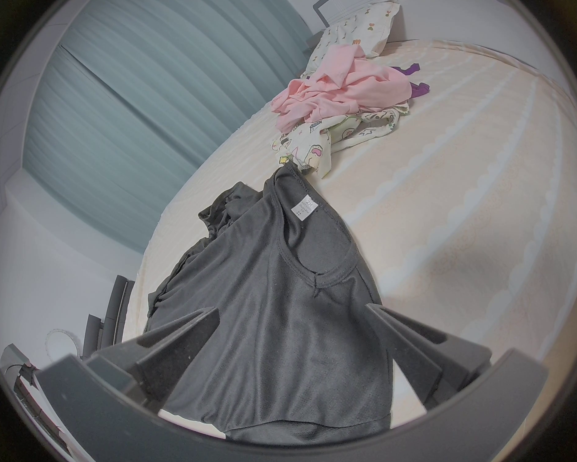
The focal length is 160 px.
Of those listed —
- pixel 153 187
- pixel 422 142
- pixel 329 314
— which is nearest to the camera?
pixel 329 314

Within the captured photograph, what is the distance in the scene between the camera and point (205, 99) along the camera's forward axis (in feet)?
3.26

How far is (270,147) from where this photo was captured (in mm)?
401

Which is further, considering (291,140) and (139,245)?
(139,245)

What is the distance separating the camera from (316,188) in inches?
8.72

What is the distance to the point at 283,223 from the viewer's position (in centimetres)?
20.2

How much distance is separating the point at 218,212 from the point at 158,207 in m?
1.85

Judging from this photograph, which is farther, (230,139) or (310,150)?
(230,139)

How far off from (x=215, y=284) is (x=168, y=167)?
1659 mm

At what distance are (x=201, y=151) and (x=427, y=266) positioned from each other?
1.70m

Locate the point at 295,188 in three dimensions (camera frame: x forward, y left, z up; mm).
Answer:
(203, -9, 55)

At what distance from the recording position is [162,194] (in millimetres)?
1446

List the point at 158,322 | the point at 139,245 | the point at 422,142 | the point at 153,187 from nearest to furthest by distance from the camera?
1. the point at 422,142
2. the point at 158,322
3. the point at 153,187
4. the point at 139,245

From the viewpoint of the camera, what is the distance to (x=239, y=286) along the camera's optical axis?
205 millimetres

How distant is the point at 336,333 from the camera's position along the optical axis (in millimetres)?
119

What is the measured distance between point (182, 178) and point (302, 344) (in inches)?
71.02

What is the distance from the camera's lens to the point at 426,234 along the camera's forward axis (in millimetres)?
113

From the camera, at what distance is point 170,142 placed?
3.724 feet

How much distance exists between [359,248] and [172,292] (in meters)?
0.41

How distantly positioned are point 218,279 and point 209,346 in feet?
0.34

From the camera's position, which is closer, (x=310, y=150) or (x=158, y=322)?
(x=310, y=150)

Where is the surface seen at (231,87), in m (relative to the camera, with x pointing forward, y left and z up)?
(0.990, 0.471, 1.183)

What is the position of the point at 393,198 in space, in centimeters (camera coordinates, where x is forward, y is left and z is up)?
(14.8, -11.0, 3.4)
